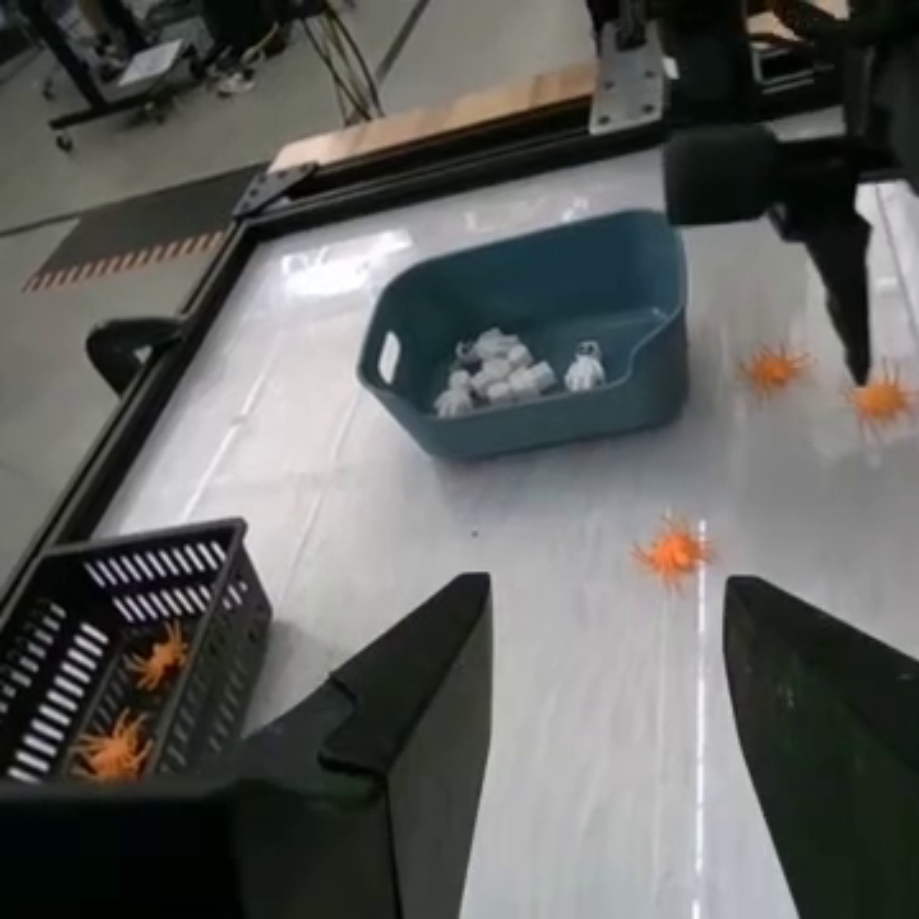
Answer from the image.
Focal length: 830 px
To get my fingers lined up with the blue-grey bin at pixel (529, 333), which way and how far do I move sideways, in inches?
0.6 inches left
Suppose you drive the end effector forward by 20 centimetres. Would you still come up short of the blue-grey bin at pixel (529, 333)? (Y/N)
Y
